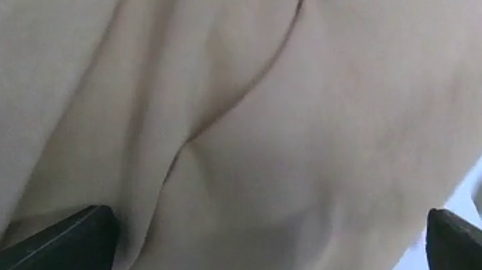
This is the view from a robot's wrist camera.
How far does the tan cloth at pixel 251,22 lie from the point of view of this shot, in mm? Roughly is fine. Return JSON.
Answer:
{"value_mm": 155}
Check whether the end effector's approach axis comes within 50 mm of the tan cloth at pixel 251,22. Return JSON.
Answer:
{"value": true}
